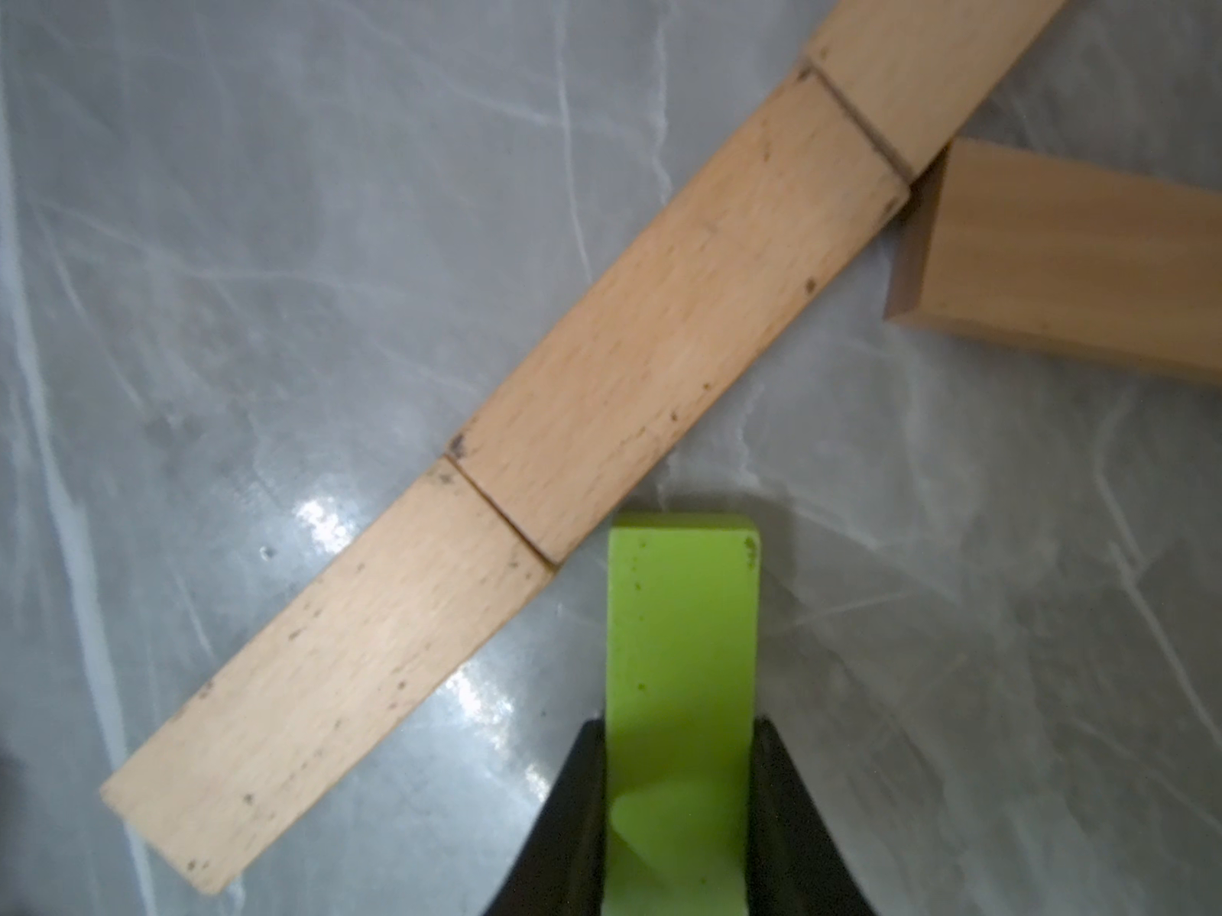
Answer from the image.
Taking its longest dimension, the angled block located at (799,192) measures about 7 cm.
